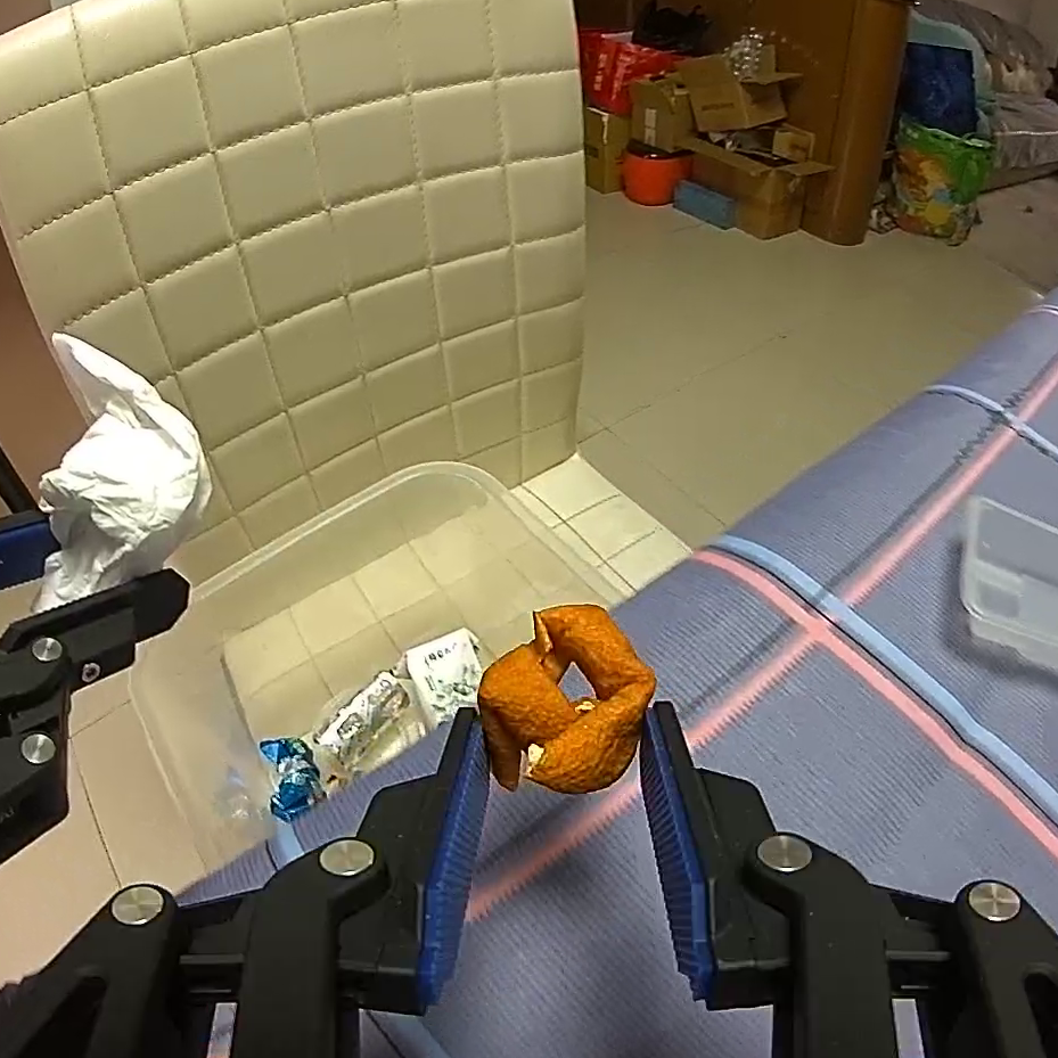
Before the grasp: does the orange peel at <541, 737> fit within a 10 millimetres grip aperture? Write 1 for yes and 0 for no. 0
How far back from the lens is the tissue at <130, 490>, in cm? 13.9
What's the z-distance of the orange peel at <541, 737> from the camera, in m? 0.111
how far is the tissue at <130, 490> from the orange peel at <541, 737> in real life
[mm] 109
